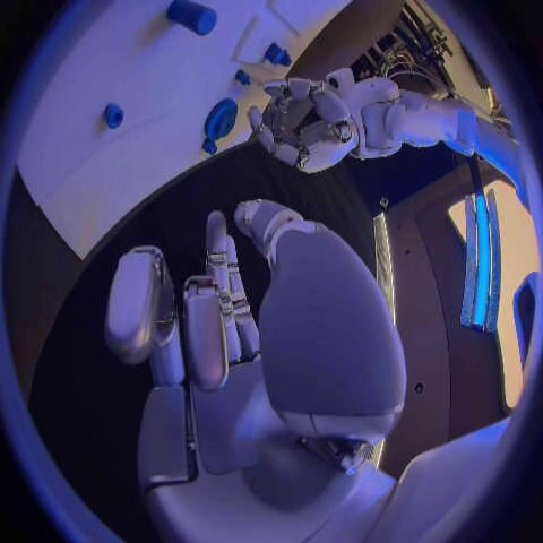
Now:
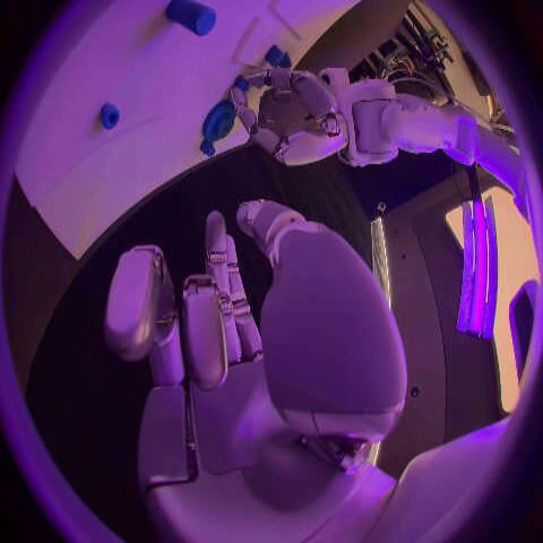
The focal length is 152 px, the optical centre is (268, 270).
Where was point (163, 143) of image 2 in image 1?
[165, 142]
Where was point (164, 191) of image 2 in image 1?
[167, 191]
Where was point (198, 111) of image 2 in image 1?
[199, 110]
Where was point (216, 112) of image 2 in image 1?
[218, 111]
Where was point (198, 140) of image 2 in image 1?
[200, 140]
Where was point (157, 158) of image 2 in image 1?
[160, 158]
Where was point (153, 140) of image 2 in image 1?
[155, 140]
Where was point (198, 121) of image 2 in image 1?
[200, 120]
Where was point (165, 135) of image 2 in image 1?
[167, 135]
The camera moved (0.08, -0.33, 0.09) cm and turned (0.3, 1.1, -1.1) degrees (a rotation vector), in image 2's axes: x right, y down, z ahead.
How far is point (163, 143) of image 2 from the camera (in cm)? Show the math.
Same point in image 1: (165, 142)
Lens distortion: too large to triangulate
Estimated depth ≈ 13.0 cm
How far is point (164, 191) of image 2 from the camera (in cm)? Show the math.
Same point in image 1: (167, 191)
Lens distortion: too large to triangulate
Estimated depth ≈ 19.7 cm
